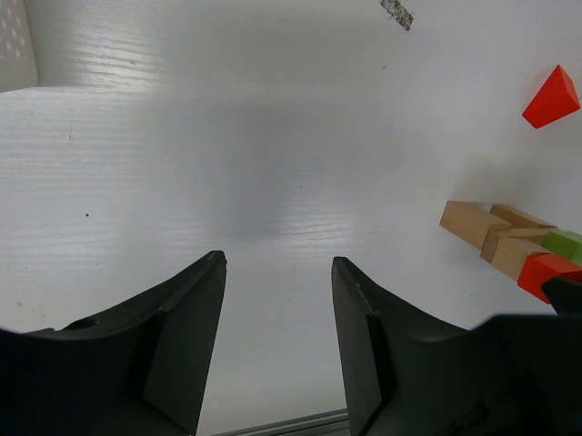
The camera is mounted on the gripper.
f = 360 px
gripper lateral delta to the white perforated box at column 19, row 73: left: 12.9 cm
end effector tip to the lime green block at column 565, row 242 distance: 24.6 cm
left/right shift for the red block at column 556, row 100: right: 22.3 cm
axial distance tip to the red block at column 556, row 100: 18.1 cm
